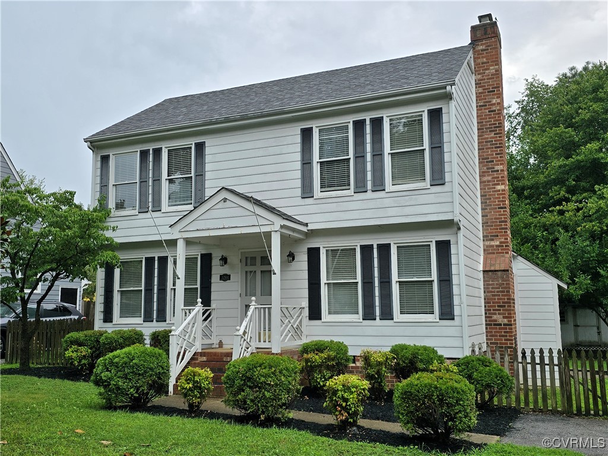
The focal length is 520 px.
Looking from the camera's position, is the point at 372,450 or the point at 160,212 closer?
the point at 372,450

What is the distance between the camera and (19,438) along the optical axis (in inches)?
243

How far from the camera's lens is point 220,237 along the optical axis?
12.1 m

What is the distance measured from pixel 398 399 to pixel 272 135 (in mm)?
7447

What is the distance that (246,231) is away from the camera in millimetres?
10906

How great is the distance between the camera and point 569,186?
22.2 m

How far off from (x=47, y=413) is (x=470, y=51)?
1185 cm

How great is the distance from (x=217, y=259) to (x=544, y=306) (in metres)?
8.35

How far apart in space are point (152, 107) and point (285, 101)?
567cm

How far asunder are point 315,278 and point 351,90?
173 inches

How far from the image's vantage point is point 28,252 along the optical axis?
12695 mm

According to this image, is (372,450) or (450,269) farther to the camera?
(450,269)

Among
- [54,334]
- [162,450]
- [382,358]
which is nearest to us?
[162,450]

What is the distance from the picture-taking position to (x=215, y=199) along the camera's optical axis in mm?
11289

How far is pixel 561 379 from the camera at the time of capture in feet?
28.6

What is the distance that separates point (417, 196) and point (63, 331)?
1013 centimetres

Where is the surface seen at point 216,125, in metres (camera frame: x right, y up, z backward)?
(-2.14, 2.50, -12.77)

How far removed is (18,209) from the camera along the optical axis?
40.9ft

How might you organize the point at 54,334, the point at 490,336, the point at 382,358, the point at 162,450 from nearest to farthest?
1. the point at 162,450
2. the point at 382,358
3. the point at 490,336
4. the point at 54,334

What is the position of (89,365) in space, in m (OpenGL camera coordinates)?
(-4.95, -3.17, -12.08)

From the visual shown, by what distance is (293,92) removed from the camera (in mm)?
13758

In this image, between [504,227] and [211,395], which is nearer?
[211,395]

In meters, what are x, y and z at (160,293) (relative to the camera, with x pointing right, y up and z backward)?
(-3.59, -1.62, -13.05)
